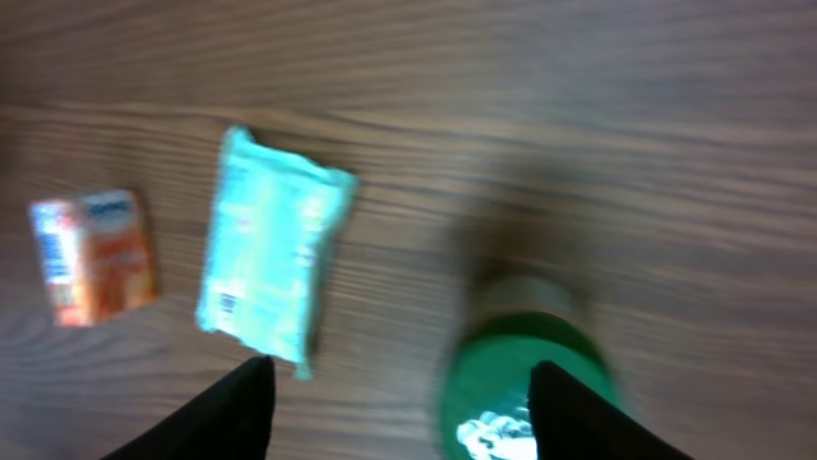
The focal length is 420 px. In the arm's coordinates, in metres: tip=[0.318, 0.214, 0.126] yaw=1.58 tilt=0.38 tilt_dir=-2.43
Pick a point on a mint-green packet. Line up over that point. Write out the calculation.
Mint-green packet: at (282, 202)
Where the gripper would land: (467, 260)
Offset right in the image ≈ -0.097 m
Offset up in the image ≈ 0.031 m
Image right, in the arm's axes = (cos(yaw), sin(yaw)) = (cos(1.58), sin(1.58)) = (-0.009, 1.000)
Image up, in the arm's axes = (-sin(yaw), cos(yaw)) = (-1.000, -0.009)
Move = offset right × image right + offset up × image up = -0.097 × (-0.009, 1.000) + 0.031 × (-1.000, -0.009) = (-0.030, -0.097) m
Goal = tip + move = (0.318, 0.214) + (-0.030, -0.097) = (0.288, 0.117) m
Length of the move = √((-0.030)² + (-0.097)²) = 0.102 m
Lined up before the move (within 0.02 m)? 0.102 ≥ 0.02, so no
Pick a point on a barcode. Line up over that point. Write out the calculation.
Barcode: at (55, 263)
Where the gripper would land: (467, 260)
Offset right in the image ≈ -0.225 m
Offset up in the image ≈ -0.005 m
Image right, in the arm's axes = (cos(yaw), sin(yaw)) = (cos(1.58), sin(1.58)) = (-0.009, 1.000)
Image up, in the arm's axes = (-sin(yaw), cos(yaw)) = (-1.000, -0.009)
Move = offset right × image right + offset up × image up = -0.225 × (-0.009, 1.000) + (-0.005) × (-1.000, -0.009) = (0.007, -0.225) m
Goal = tip + move = (0.318, 0.214) + (0.007, -0.225) = (0.325, -0.011) m
Length of the move = √(0.007² + (-0.225)²) = 0.225 m
Lined up before the move (within 0.02 m)? 0.225 ≥ 0.02, so no
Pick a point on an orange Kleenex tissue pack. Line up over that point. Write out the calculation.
Orange Kleenex tissue pack: at (89, 225)
Where the gripper would land: (467, 260)
Offset right in the image ≈ -0.212 m
Offset up in the image ≈ 0.016 m
Image right, in the arm's axes = (cos(yaw), sin(yaw)) = (cos(1.58), sin(1.58)) = (-0.009, 1.000)
Image up, in the arm's axes = (-sin(yaw), cos(yaw)) = (-1.000, -0.009)
Move = offset right × image right + offset up × image up = -0.212 × (-0.009, 1.000) + 0.016 × (-1.000, -0.009) = (-0.014, -0.212) m
Goal = tip + move = (0.318, 0.214) + (-0.014, -0.212) = (0.304, 0.002) m
Length of the move = √((-0.014)² + (-0.212)²) = 0.212 m
Lined up before the move (within 0.02 m)? 0.212 ≥ 0.02, so no
